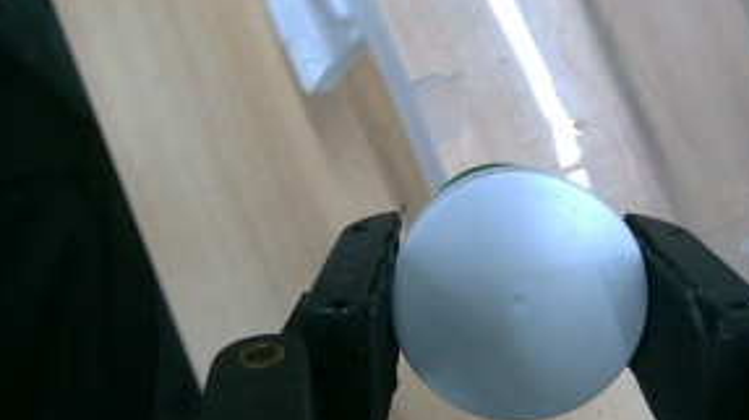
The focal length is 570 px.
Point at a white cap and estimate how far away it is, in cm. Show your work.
Pixel: (520, 270)
Edges: (395, 294), (645, 294)
Apparent size = 645 - 395 = 250 px
Real size ~ 3.9 cm
Distance = focal length * real size / apparent size = 570 * 3.9 / 250 = 8.9 cm
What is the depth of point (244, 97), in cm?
28.1
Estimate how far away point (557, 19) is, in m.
0.277
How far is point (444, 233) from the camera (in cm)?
8.6
